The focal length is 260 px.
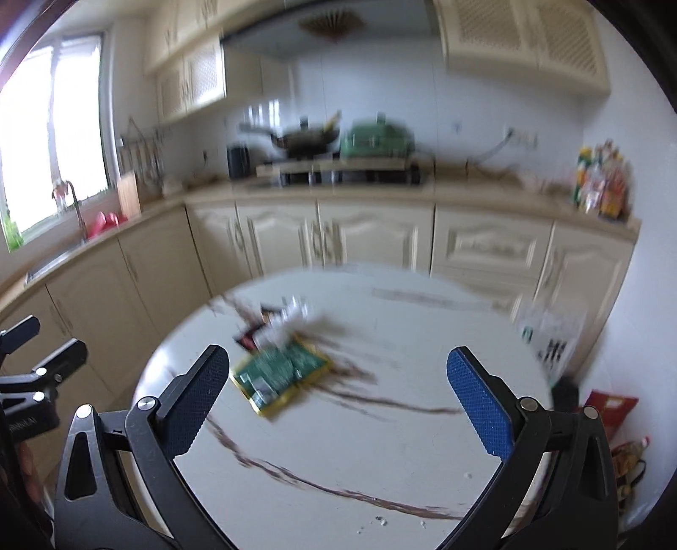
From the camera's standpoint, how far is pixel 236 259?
127.3 cm

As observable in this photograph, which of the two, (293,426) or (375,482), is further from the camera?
(293,426)

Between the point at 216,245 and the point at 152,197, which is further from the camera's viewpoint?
the point at 152,197

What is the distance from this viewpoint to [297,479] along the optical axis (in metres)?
0.193

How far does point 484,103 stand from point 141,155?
7.037 feet

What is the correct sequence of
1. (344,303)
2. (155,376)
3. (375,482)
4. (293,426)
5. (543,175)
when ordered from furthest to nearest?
(543,175)
(344,303)
(155,376)
(293,426)
(375,482)

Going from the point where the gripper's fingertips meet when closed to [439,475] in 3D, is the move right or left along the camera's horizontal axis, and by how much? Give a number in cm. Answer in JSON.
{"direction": "right", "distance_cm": 9.9}

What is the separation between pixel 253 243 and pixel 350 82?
39.62 inches

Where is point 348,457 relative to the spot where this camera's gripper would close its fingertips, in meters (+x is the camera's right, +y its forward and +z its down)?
(0.011, 0.085, 0.149)

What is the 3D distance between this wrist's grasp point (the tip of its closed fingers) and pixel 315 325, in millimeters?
284

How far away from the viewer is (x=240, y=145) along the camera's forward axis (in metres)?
1.474

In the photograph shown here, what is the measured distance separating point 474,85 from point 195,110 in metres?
1.642

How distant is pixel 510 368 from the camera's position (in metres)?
0.280

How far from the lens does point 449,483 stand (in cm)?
17.1

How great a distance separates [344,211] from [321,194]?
10.5cm

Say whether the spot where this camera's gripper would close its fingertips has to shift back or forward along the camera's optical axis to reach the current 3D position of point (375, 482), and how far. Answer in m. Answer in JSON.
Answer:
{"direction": "forward", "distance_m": 0.057}

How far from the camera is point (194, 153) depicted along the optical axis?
173.7cm

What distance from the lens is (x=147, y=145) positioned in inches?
53.18

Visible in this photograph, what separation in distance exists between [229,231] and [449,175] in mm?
1094

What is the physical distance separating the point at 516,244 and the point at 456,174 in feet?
1.828

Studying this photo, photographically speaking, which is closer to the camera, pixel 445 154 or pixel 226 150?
pixel 445 154

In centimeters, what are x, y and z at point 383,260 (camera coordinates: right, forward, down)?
(17.5, 94.0, -4.1)

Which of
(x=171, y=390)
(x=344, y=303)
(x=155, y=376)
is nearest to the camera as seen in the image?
(x=171, y=390)

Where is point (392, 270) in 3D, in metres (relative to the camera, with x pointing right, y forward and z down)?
(0.120, 0.543, -0.004)

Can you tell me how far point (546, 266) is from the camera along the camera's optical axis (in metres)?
0.678

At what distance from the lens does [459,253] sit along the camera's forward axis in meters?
0.806

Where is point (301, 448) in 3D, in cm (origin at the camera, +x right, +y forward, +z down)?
(-3.5, 22.6, 18.4)
